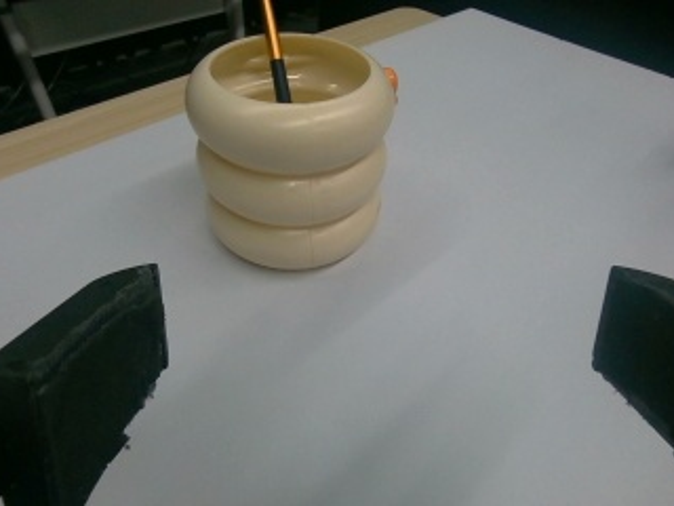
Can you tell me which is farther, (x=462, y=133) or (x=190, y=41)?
(x=190, y=41)

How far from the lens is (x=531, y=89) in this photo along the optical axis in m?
0.441

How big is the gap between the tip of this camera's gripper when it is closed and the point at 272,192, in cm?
11.9

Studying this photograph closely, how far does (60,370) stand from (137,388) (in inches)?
0.79

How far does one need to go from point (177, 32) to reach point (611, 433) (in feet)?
7.471

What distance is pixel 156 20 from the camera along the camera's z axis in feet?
5.272

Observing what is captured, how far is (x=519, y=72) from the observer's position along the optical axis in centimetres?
46.6

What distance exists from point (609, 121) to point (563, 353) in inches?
10.73

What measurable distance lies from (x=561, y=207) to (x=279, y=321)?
0.215 metres

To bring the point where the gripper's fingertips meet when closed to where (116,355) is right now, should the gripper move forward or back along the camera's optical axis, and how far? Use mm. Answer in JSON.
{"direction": "back", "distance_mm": 43}

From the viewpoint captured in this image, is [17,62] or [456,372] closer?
[456,372]

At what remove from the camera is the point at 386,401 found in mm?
214

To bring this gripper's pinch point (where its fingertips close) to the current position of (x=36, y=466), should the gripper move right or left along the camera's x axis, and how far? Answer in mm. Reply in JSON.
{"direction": "left", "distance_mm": 48}

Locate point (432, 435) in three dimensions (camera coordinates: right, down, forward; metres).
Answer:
(0.043, 0.082, 0.204)

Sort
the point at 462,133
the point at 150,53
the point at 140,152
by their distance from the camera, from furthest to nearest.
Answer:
the point at 150,53
the point at 462,133
the point at 140,152

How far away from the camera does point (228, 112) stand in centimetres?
20.0

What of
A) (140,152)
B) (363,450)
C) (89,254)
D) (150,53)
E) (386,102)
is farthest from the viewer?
(150,53)

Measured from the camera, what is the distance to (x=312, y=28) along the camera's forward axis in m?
2.213

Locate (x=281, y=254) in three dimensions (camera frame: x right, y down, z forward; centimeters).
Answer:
(-3.0, 0.1, 24.7)

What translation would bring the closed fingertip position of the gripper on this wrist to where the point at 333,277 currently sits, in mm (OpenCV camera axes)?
(-12, 6, 151)

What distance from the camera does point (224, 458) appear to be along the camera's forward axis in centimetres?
19.2

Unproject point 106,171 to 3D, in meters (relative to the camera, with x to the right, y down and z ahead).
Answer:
(-0.161, -0.057, 0.319)

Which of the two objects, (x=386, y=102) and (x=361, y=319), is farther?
(x=361, y=319)

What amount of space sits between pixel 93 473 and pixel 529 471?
0.611ft

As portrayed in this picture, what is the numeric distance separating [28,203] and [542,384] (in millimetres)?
322

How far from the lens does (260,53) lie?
0.835 feet

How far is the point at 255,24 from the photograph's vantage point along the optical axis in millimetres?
2237
